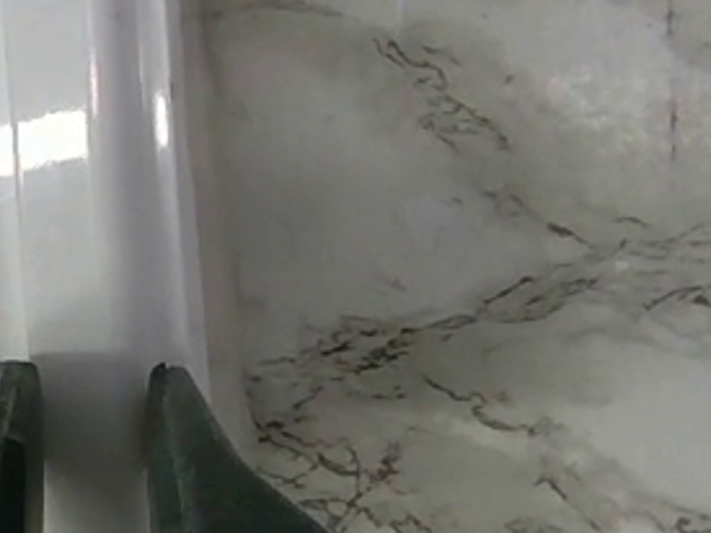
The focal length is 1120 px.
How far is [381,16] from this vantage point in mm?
291

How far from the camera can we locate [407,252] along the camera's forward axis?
29.5 cm

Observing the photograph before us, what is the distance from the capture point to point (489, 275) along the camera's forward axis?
11.56 inches

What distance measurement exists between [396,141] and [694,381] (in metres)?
0.09

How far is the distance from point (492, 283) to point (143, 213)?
160 mm

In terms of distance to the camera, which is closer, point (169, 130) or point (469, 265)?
point (169, 130)

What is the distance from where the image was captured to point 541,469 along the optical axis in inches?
11.66

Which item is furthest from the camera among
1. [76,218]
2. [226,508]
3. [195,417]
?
[76,218]

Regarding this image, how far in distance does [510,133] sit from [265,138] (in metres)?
0.06

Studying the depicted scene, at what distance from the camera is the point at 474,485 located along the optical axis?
0.30 meters

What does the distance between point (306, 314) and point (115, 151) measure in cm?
15.9

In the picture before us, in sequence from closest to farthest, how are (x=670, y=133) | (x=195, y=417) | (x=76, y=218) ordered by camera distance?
(x=195, y=417) → (x=76, y=218) → (x=670, y=133)

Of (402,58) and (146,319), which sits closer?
(146,319)

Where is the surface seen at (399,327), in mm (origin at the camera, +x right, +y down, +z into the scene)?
(10, 16, 297)

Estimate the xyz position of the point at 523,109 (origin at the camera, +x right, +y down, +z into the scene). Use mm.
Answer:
(40, -39, 289)

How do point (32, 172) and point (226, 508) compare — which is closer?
point (226, 508)

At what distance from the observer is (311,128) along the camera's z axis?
296 millimetres

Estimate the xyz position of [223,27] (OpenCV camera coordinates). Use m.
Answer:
(-0.035, -0.064, 0.297)

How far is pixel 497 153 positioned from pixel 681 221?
4.5cm

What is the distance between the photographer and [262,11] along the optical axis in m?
0.29

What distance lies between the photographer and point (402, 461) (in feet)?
0.99

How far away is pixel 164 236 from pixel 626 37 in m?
0.17

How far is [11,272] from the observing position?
14.6cm
